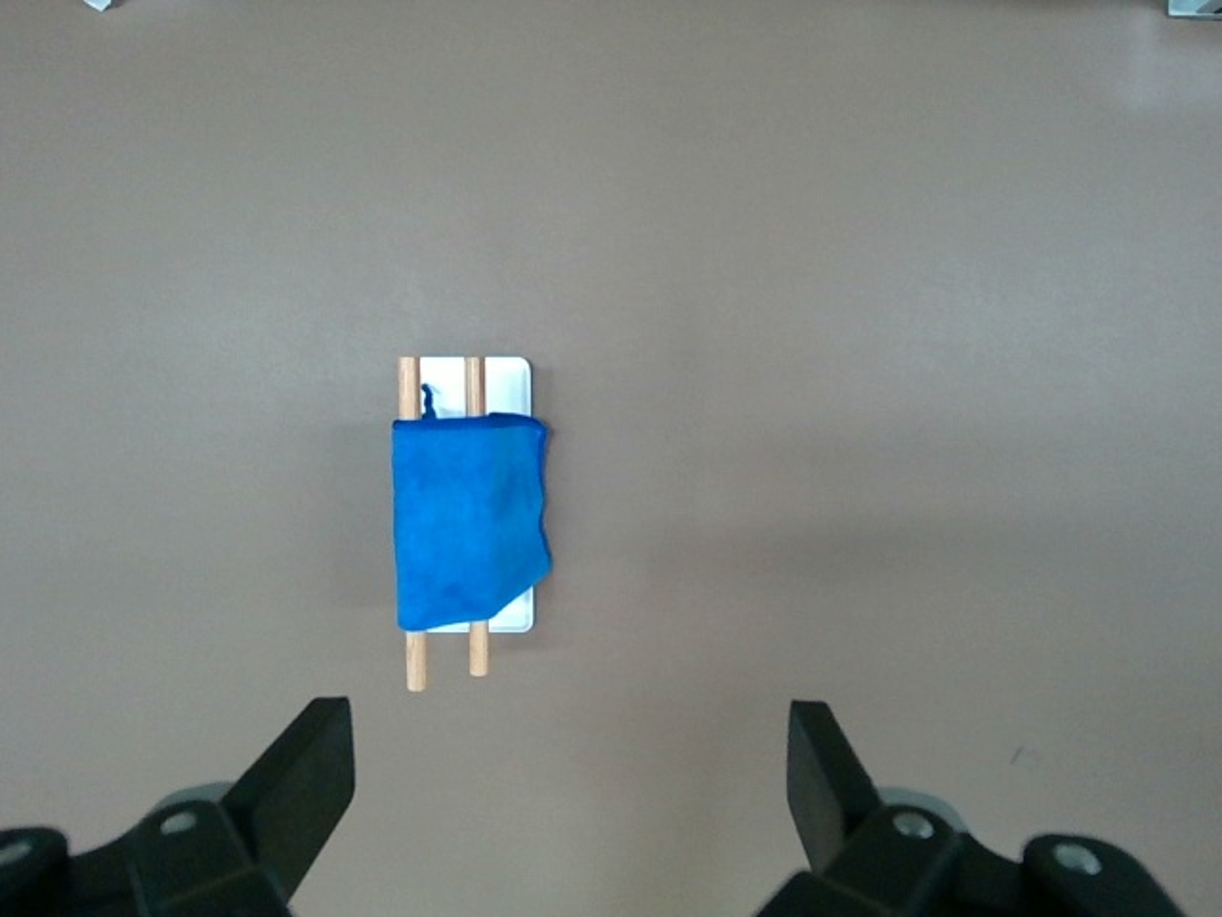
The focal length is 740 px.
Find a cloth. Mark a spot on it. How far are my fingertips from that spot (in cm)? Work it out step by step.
Where the fingertips would meet: at (570, 746), depth: about 16.4 cm
Cloth: at (472, 549), depth: about 53.9 cm
Forward = object depth - fingertip depth = 53.9 - 16.4 = 37.5 cm
Right of the fingertips: about -9.5 cm
Down from the fingertips: about -0.2 cm
Straight-line distance = sqrt(forward^2 + right^2 + down^2) = sqrt(37.5^2 + (-9.5)^2 + (-0.2)^2) = 38.7 cm
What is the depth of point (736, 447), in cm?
64.8
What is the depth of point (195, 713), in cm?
66.8
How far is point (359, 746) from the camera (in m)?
0.673
